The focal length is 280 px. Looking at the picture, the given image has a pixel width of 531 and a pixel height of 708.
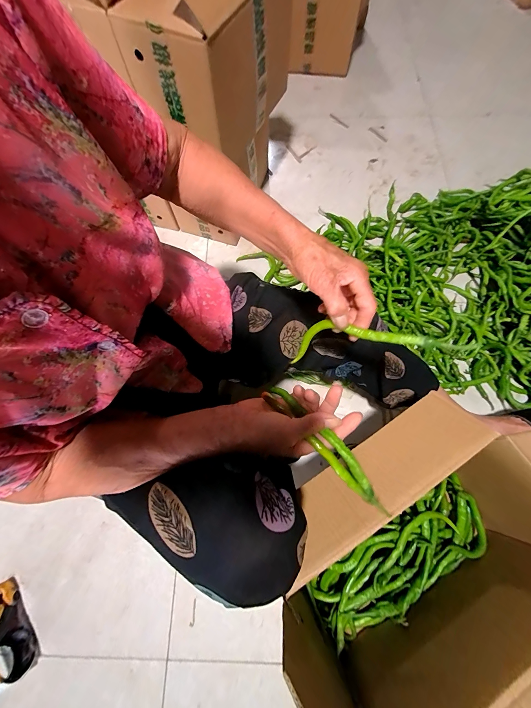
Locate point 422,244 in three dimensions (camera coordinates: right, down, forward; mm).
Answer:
(477, -333, 850)

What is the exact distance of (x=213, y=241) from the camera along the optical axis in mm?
901

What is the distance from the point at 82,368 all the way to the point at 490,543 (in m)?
0.70

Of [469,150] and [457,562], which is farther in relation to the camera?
[469,150]

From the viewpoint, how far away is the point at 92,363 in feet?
0.90

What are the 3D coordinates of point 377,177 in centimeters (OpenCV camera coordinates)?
(39.2, -61.8, 98.0)

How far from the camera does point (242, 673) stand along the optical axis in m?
0.58

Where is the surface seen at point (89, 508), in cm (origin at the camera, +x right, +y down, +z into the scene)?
(-41.6, 36.7, 66.2)

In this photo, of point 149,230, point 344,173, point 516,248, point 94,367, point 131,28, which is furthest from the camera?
point 344,173

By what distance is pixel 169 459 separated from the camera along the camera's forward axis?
30.6 cm

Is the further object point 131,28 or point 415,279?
point 415,279

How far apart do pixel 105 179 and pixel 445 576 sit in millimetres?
749

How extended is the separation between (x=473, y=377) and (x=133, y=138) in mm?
865

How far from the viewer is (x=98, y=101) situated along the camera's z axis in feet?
0.75

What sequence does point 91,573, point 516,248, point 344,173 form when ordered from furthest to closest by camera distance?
1. point 344,173
2. point 516,248
3. point 91,573

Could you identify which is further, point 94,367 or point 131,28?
point 131,28

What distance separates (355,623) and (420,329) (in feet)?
2.13

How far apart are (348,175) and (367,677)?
124.7 cm

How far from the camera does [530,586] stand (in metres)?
0.43

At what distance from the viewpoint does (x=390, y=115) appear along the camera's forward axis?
1.07m

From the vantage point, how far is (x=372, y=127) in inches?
41.54

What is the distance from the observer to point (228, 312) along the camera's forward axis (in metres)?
0.47

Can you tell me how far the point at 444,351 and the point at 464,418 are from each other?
1.290ft
